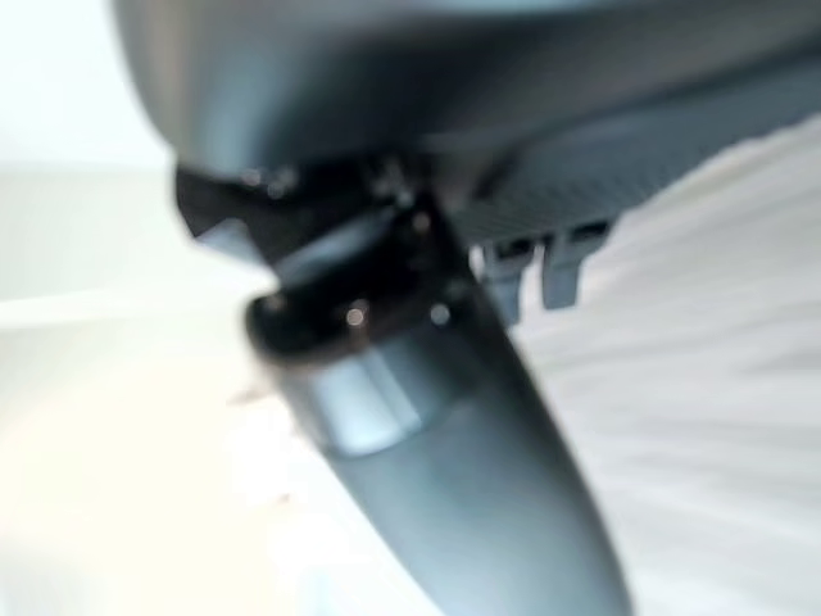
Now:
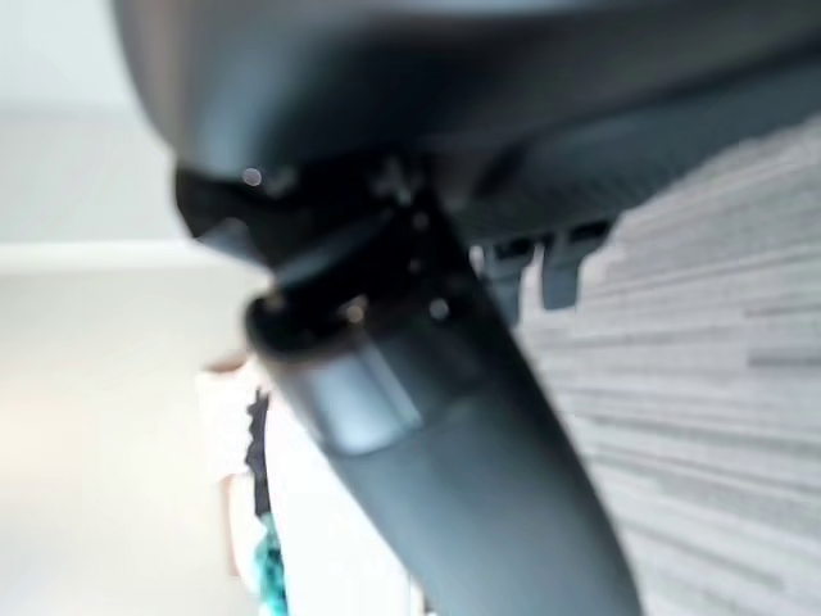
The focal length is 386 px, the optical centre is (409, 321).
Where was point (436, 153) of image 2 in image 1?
on the gripper
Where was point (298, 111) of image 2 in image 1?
on the gripper
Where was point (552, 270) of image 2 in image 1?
on the gripper
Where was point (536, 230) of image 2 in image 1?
on the gripper
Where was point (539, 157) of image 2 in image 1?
on the gripper
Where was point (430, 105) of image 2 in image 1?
on the gripper
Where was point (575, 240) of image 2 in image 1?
on the gripper
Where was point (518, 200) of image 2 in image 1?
on the gripper
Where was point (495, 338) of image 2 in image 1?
on the gripper
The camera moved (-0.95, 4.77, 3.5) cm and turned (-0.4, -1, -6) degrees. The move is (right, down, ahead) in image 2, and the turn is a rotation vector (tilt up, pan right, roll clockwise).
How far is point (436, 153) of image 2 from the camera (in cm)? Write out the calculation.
Match in image 1: it moves with the camera, so can't triangulate
Depth ≈ 7.1 cm
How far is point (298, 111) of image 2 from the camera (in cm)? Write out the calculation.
Match in image 1: it moves with the camera, so can't triangulate
Depth ≈ 5.6 cm
